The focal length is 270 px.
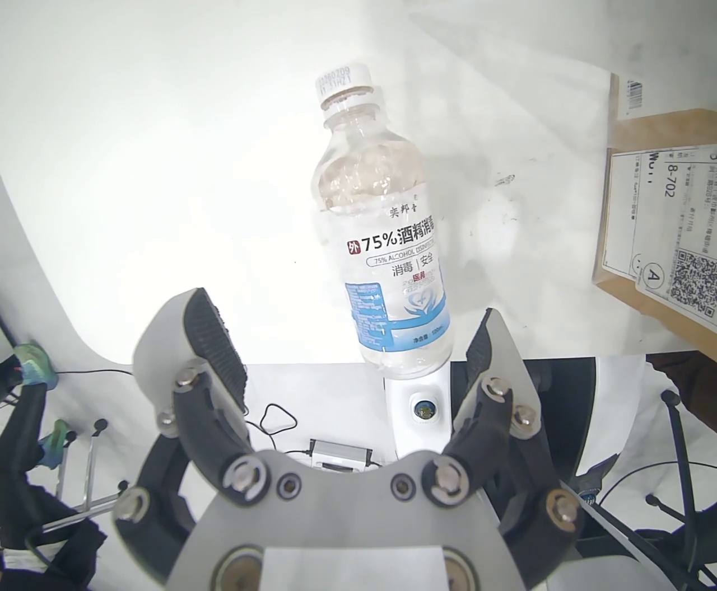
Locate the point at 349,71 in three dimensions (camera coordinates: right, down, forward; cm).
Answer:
(0.0, -11.0, 12.5)

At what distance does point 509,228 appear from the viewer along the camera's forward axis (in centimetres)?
18.5

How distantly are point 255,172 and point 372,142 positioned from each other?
0.10 m

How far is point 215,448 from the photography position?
66mm

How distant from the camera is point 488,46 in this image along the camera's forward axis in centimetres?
14.3

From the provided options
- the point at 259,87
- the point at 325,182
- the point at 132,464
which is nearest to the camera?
the point at 325,182

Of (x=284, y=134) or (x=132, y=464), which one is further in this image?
(x=132, y=464)

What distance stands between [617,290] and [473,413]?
0.570 feet

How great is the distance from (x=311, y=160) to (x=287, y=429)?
4.197 ft

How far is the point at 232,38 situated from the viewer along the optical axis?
157 mm

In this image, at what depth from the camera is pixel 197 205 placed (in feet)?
0.68

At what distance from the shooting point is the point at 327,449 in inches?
47.46

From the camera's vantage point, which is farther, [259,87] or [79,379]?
[79,379]

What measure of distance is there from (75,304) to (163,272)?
129mm

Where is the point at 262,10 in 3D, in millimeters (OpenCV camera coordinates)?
(-52, -175, 149)

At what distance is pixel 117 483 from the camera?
1661mm

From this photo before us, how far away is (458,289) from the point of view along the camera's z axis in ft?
0.69

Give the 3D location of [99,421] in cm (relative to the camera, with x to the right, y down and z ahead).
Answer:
(-135.9, 66.6, 136.1)

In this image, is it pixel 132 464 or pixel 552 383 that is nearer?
pixel 552 383

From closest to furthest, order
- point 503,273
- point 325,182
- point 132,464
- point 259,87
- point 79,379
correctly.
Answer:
point 325,182, point 259,87, point 503,273, point 79,379, point 132,464

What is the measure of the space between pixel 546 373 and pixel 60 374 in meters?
2.07

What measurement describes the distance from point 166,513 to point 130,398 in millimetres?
1654

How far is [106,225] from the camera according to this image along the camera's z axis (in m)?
0.22
